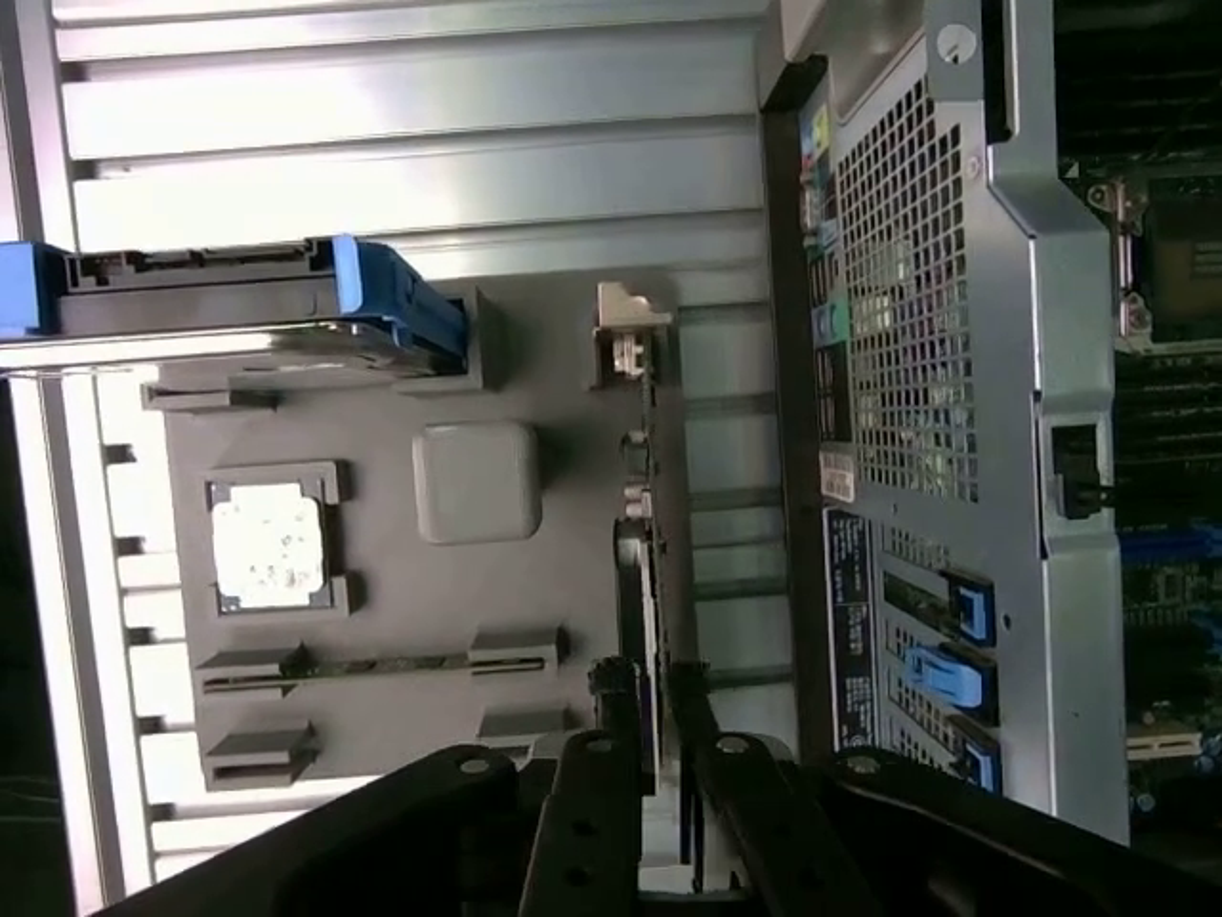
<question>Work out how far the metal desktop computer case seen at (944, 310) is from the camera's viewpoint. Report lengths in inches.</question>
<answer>7.6</answer>
